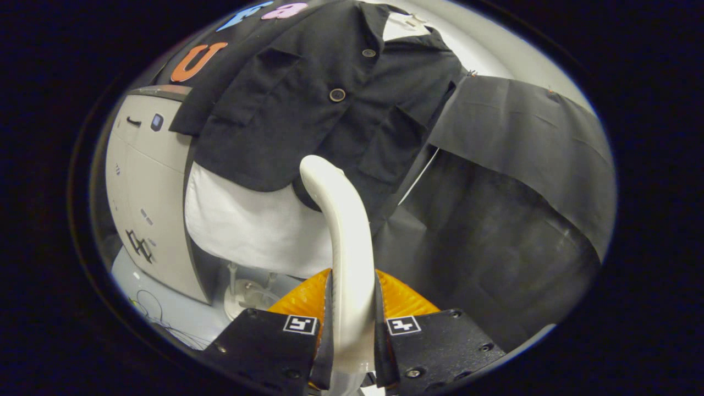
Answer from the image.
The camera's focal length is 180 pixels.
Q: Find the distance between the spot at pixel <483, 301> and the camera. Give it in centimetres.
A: Approx. 44.6 centimetres
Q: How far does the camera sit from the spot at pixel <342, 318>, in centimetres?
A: Approx. 8.5 centimetres
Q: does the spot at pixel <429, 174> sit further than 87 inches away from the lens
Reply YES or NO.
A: NO
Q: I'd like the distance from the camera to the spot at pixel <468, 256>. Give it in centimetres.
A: Approx. 59.0 centimetres
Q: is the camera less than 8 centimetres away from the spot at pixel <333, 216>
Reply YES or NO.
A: NO
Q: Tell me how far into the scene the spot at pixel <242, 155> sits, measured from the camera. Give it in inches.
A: Approx. 7.8 inches
